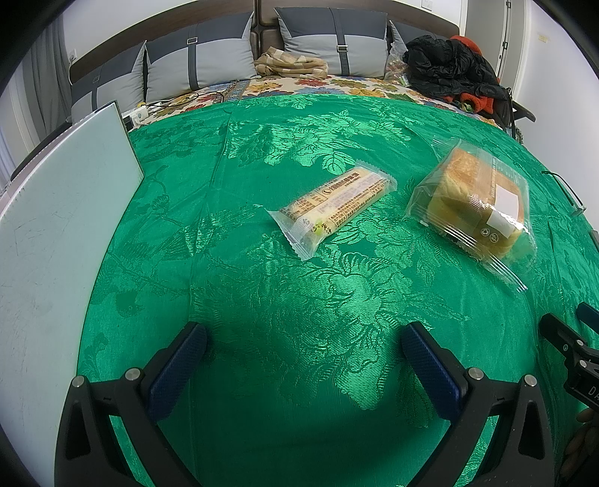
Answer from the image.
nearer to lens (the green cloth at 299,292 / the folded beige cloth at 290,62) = green cloth
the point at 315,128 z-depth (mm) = 253
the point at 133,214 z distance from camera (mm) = 168
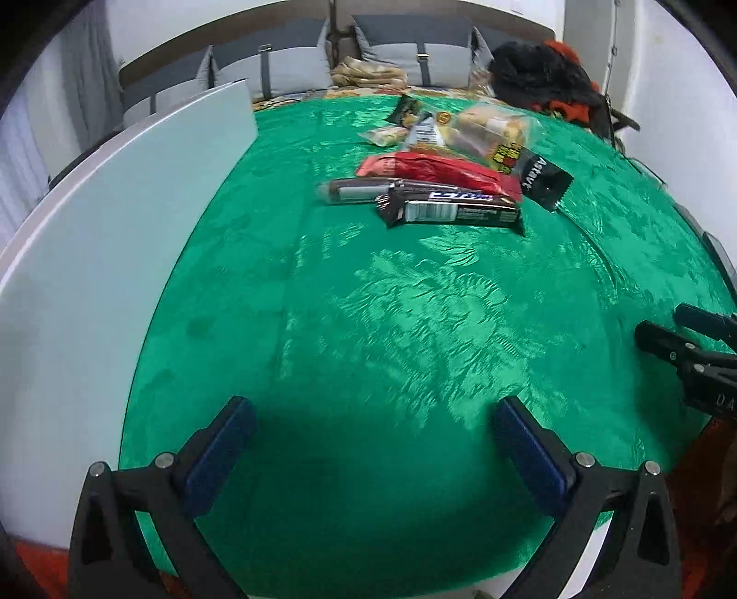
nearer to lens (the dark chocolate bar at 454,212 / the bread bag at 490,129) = dark chocolate bar
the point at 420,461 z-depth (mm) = 101
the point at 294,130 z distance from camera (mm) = 344
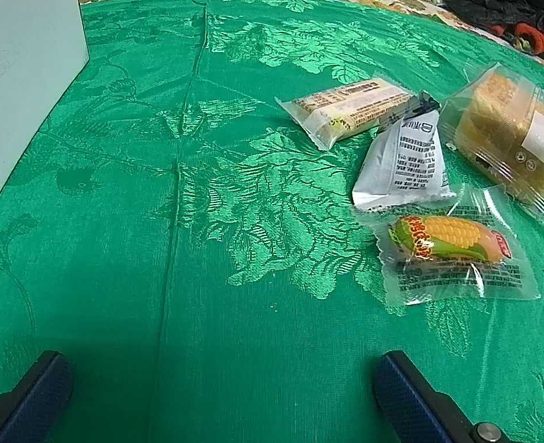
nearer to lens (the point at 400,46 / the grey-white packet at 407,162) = grey-white packet at 407,162
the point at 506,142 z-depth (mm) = 171
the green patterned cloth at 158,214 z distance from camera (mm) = 146
